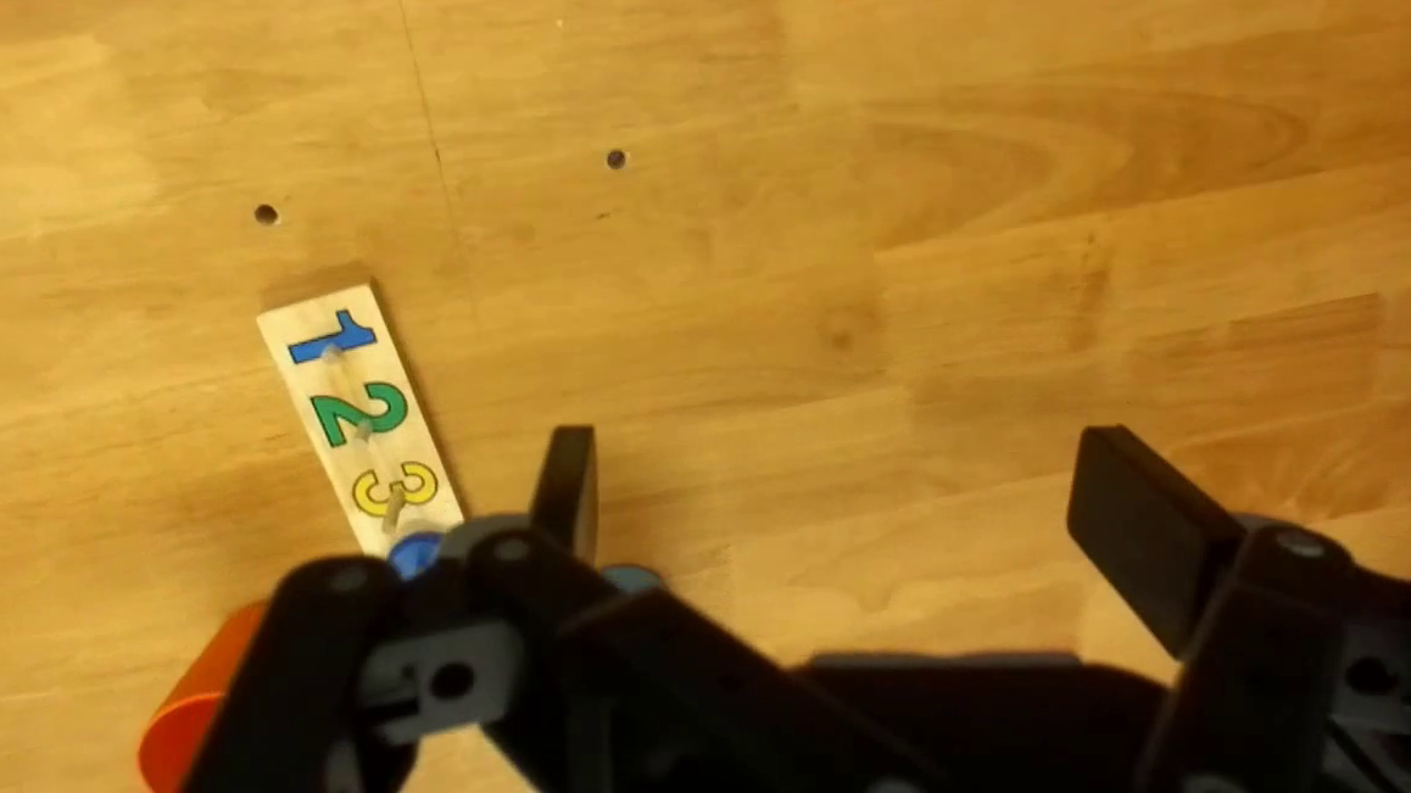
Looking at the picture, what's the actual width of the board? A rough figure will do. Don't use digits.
Six centimetres.
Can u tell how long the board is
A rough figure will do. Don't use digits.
Thirteen centimetres.
